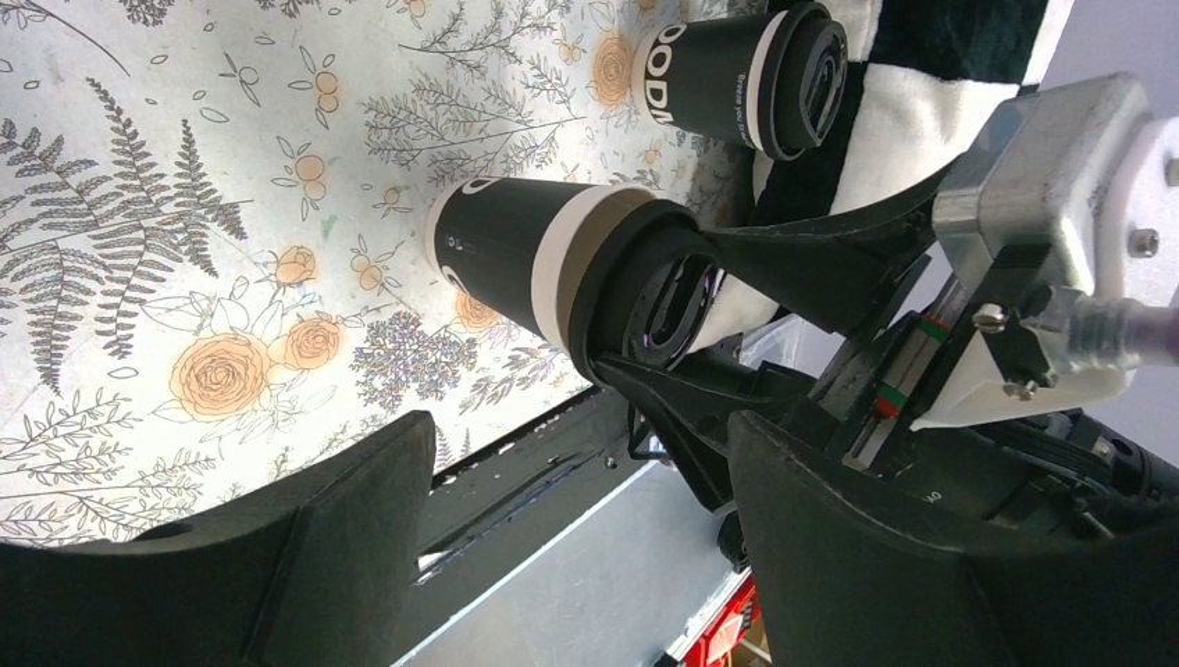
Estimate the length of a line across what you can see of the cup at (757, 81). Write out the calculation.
Actual span ≈ 13.4 cm
Edges: (631, 81), (843, 81)
Span in pixels = 843 − 631 = 212 px
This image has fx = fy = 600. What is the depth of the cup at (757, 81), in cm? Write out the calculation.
Depth = focal length × actual span ÷ span in pixels = 600 × 13.4 ÷ 212 = 37.9 cm
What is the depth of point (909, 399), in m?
0.15
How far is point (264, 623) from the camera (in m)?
0.07
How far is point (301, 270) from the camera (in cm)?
27.2
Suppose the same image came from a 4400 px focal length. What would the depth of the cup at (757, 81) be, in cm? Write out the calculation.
Depth = focal length × actual span ÷ span in pixels = 4400 × 13.4 ÷ 212 = 278.1 cm
